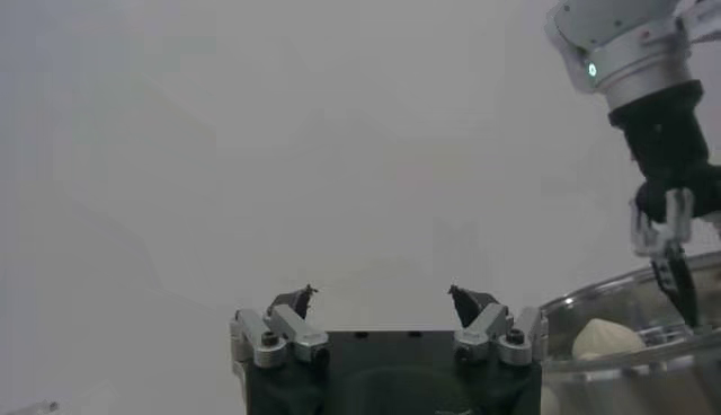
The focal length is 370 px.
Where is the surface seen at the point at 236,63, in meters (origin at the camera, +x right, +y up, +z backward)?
(-0.234, 0.268, -0.683)

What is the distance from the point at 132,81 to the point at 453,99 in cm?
59.3

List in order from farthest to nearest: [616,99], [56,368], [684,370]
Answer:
[56,368], [616,99], [684,370]

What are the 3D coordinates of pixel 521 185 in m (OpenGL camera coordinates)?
(0.306, 0.045, -0.713)

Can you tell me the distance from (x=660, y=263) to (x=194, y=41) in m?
0.759

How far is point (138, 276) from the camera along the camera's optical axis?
0.626 m

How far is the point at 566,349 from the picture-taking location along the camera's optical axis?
474 mm

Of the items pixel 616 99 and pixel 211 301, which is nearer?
pixel 616 99

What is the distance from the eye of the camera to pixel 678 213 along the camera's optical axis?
0.276 meters

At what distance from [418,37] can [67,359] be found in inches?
33.19

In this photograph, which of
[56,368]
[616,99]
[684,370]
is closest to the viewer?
[684,370]

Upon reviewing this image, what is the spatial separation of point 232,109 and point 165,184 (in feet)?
0.582

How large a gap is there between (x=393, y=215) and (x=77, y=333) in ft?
1.867

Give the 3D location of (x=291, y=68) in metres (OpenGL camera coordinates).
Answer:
(-0.133, 0.263, -0.694)

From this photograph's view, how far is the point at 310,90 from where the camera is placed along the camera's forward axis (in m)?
0.693

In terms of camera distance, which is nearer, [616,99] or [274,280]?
[616,99]

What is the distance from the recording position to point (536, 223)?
0.703m

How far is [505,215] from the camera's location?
0.701m

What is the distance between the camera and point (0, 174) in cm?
62.1

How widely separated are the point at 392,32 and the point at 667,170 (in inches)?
22.33

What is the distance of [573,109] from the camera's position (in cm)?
74.2

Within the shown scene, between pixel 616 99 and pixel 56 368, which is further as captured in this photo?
pixel 56 368

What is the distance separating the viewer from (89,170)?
0.637 meters
